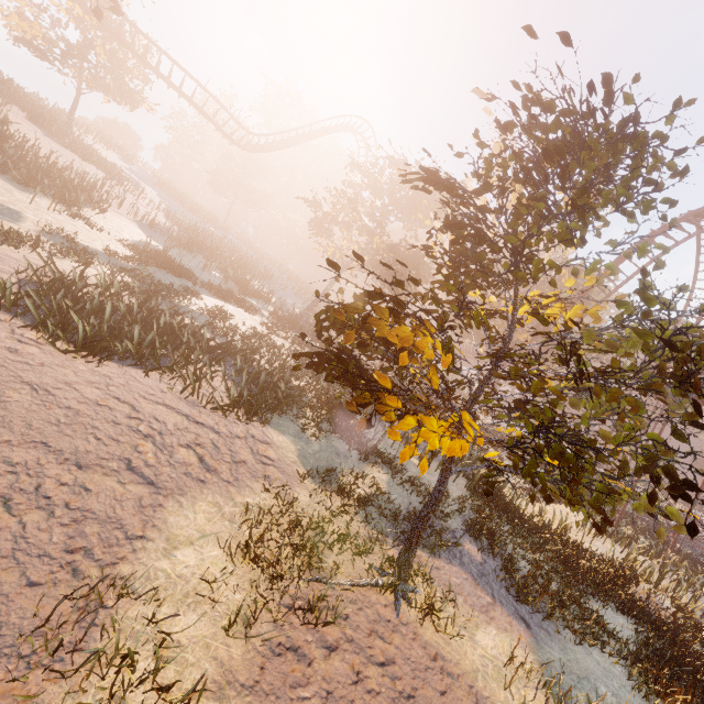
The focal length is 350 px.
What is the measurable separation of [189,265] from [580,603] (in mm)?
23952

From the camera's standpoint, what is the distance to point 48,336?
684cm

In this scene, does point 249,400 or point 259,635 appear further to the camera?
point 249,400

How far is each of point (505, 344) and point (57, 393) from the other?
732 centimetres

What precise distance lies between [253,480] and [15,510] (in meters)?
3.60

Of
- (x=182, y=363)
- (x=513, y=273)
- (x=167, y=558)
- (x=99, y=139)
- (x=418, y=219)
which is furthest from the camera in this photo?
(x=99, y=139)

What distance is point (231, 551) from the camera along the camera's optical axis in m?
5.04

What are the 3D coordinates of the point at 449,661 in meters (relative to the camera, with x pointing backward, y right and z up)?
(-5.16, 1.43, -4.54)

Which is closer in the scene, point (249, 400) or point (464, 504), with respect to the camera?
point (249, 400)

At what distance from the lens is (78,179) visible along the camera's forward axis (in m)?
22.4

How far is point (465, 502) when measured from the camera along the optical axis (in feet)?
34.6

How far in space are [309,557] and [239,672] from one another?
80.5 inches

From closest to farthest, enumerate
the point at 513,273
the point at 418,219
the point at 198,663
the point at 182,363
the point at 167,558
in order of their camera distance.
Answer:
the point at 198,663, the point at 167,558, the point at 513,273, the point at 182,363, the point at 418,219

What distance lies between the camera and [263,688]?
3807 millimetres

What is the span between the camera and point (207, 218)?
4678cm

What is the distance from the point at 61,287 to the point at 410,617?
35.9 ft

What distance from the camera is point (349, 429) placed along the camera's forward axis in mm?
11570

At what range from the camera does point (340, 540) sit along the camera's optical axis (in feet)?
21.4

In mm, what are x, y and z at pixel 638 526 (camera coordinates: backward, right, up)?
(-23453, 19092, -11617)

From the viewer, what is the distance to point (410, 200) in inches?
1005

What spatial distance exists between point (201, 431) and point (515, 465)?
6130mm

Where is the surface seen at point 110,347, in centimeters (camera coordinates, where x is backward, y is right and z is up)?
(-784, -537, 11)

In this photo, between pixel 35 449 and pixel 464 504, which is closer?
pixel 35 449
